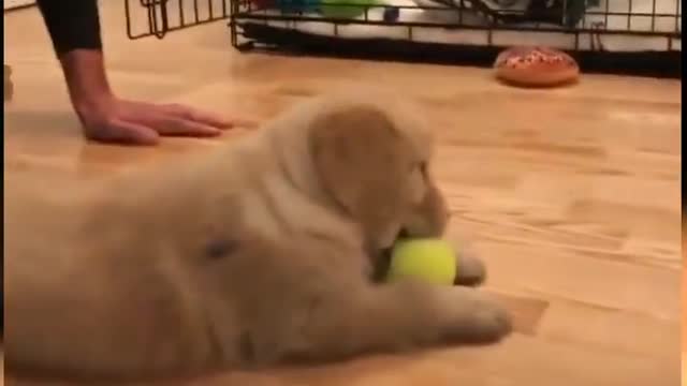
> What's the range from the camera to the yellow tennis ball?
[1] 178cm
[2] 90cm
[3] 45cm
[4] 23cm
1
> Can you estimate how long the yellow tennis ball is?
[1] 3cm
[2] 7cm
2
